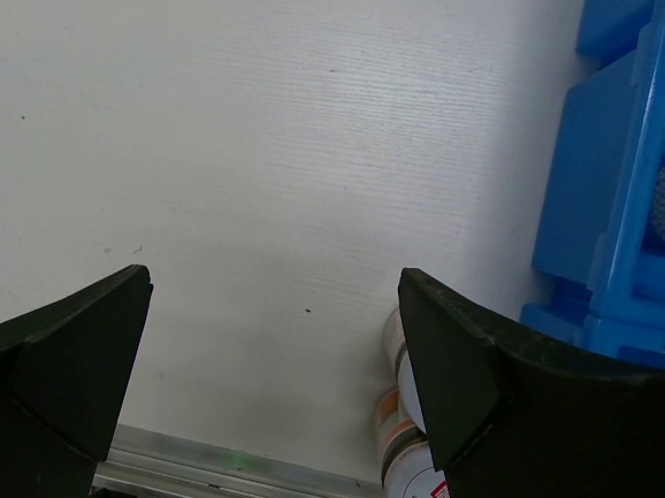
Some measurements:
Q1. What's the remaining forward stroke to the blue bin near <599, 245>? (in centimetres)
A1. 5.1 cm.

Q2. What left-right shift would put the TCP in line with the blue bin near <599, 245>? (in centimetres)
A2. 15.7 cm right.

